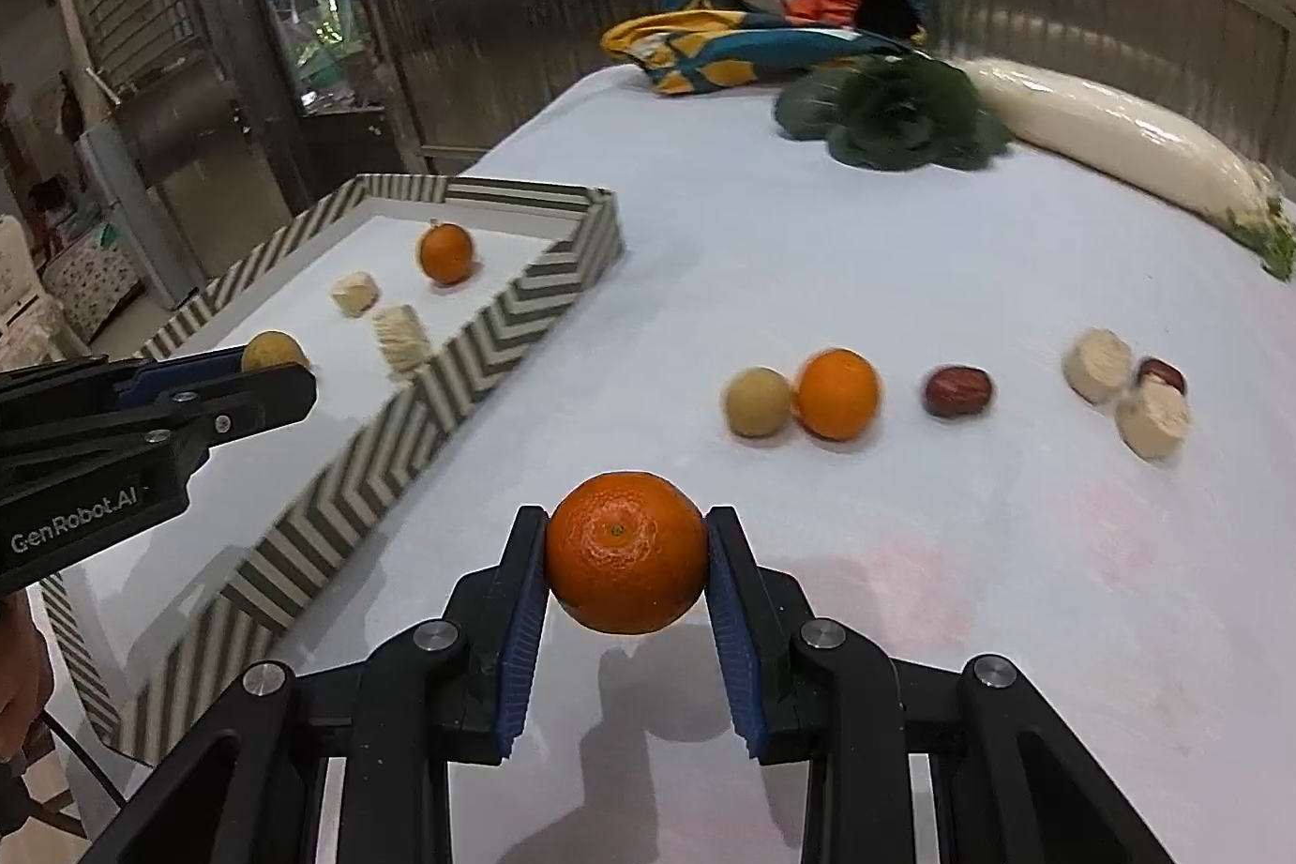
How wide is the tan ball, so I know how far to open the claw? Report lengths in millimeters. 24
Straight-line distance, the dark red date near [958, 391] to the tan ball near [759, 403]? Report lengths in millimeters. 76
Distance of the dark red date from the lens? Report lengths in millimeters. 184
